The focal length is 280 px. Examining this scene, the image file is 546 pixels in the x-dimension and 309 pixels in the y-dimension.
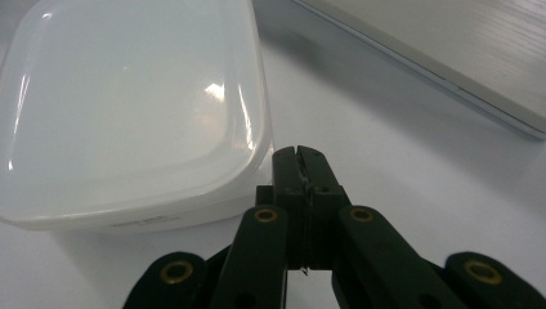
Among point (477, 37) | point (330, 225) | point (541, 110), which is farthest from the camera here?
point (477, 37)

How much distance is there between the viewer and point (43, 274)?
150mm

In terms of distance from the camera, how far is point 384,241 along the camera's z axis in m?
0.062

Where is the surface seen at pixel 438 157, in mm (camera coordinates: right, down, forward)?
(96, 2, 161)

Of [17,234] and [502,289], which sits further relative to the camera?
[17,234]

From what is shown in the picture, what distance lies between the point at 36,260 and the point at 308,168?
0.163 metres

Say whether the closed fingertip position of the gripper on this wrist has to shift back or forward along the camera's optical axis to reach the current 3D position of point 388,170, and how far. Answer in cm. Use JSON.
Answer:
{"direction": "forward", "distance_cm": 4.8}

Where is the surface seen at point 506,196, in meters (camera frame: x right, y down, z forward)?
(0.127, 0.023, 0.150)

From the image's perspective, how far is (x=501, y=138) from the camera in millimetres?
163

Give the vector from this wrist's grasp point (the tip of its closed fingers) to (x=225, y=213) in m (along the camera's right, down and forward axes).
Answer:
(-0.035, 0.026, 0.043)

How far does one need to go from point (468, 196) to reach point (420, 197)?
0.084ft

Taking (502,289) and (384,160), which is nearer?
(502,289)

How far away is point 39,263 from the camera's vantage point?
0.153 metres

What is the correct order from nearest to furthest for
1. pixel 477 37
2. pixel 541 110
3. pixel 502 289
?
pixel 502 289 → pixel 541 110 → pixel 477 37

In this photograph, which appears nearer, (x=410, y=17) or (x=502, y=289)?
(x=502, y=289)

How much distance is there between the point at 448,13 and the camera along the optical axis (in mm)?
181

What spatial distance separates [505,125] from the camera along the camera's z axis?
0.541 feet

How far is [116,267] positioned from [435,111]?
0.674 feet

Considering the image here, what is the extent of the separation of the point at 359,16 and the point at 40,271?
0.244m

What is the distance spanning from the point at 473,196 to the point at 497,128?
47 mm

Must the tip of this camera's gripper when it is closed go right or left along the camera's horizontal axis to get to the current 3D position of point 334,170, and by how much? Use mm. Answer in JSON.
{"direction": "right", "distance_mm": 27}

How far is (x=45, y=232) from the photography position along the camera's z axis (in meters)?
0.159

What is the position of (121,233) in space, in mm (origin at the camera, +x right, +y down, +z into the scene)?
(-84, 44, 156)

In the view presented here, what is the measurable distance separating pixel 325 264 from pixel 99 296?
0.433 feet

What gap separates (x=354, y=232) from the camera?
6.5 centimetres

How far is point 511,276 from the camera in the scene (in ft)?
0.176

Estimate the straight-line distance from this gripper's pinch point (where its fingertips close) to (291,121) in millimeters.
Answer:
69
